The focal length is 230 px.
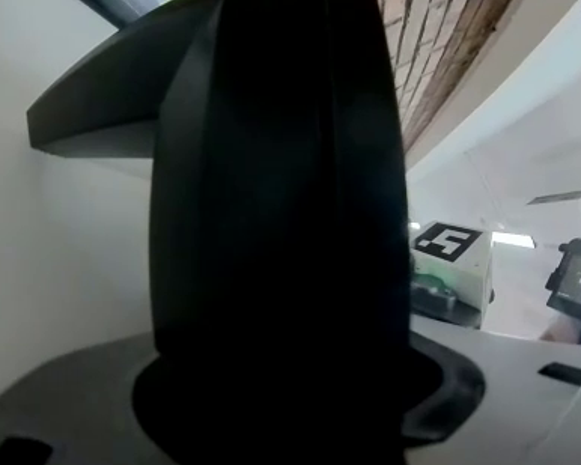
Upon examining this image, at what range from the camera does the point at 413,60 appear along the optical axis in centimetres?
43.4

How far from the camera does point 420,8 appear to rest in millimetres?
263

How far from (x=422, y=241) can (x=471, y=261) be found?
0.163 feet

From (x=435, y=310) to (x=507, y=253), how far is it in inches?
160.07

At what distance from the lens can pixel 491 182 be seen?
2598 mm

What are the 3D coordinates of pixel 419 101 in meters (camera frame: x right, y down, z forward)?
(0.506, -0.503, 0.715)

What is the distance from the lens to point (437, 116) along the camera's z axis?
906 millimetres

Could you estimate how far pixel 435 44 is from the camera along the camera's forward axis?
38.1cm

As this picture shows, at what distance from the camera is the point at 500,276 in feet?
9.288

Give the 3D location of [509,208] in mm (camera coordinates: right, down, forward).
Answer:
(3070, -222, 2394)

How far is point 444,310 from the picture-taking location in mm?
148

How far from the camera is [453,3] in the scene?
0.252 metres

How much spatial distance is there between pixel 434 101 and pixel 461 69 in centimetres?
21.7

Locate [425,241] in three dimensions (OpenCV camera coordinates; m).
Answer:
(0.120, 0.011, 0.185)

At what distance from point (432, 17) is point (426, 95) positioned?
454 millimetres

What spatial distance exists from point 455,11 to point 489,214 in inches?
150.92

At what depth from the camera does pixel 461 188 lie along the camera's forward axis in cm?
330.1
